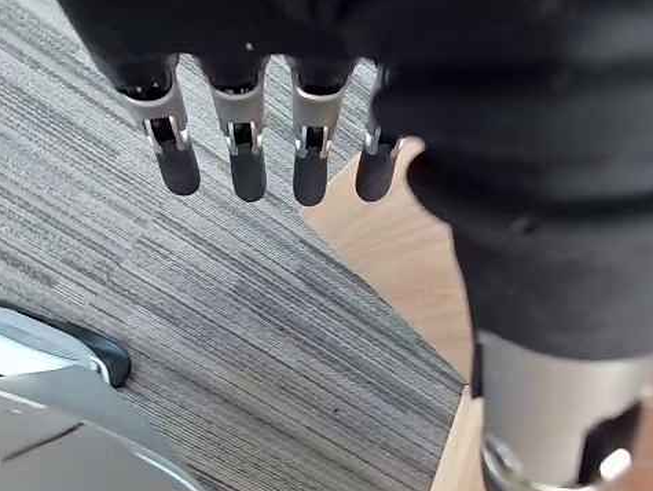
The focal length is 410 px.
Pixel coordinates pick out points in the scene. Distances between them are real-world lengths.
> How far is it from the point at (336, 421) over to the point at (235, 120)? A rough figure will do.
23 inches
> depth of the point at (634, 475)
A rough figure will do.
26 inches
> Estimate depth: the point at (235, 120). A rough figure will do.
6 inches
